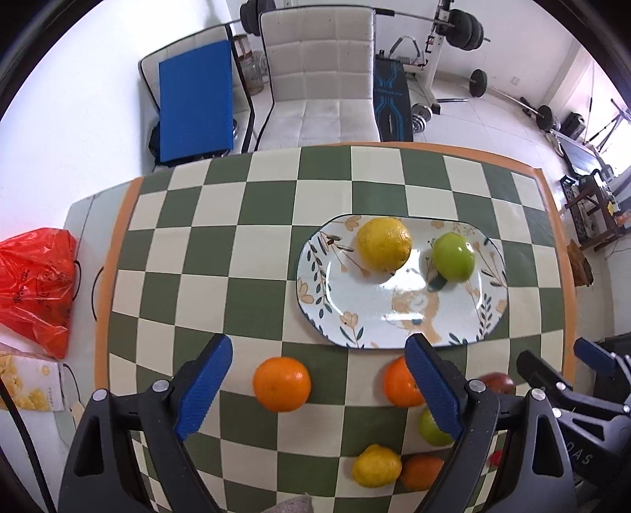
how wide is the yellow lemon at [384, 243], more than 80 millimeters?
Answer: no
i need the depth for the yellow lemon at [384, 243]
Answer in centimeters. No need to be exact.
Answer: From the lens, the yellow lemon at [384, 243] is about 24 centimeters away.
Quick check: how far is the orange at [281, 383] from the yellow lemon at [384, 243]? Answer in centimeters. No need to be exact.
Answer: The Euclidean distance from the orange at [281, 383] to the yellow lemon at [384, 243] measures 18 centimeters.
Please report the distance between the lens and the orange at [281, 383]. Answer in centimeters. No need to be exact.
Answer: The depth of the orange at [281, 383] is 22 centimeters.
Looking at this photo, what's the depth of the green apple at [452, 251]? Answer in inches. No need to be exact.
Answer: The depth of the green apple at [452, 251] is 10 inches.
